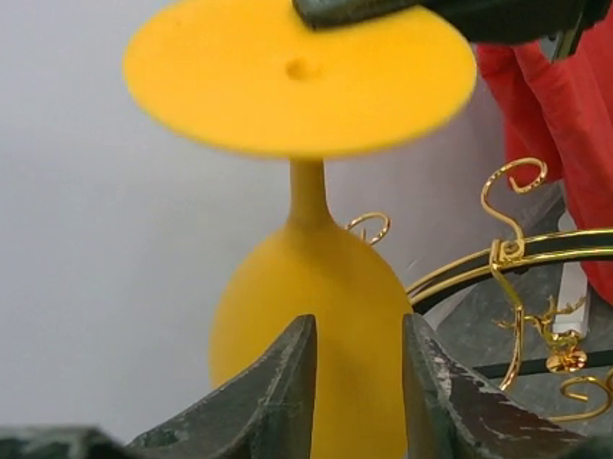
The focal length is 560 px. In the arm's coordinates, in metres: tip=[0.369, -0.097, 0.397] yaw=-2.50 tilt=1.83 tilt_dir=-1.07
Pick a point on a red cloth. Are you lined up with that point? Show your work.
Red cloth: pixel (592, 115)
Going straight down, the gripper lands at: (357, 323)
Error right in the image ≈ 0.137 m
Error up in the image ≈ 0.318 m
Image right, in the arm's axes = (cos(yaw), sin(yaw)) = (cos(-2.50), sin(-2.50)) = (-0.801, -0.598)
Image up, in the arm's axes = (-sin(yaw), cos(yaw)) = (0.598, -0.801)
Move = error right · image right + error up · image up = 0.137 · (-0.801, -0.598) + 0.318 · (0.598, -0.801) = (0.080, -0.337) m
New position = tip + move = (0.369, -0.097) + (0.080, -0.337) = (0.449, -0.434) m
Distance to move = √(0.080² + (-0.337)²) = 0.346 m
Lined up (within 0.02 m)? 0.346 ≥ 0.02, so no
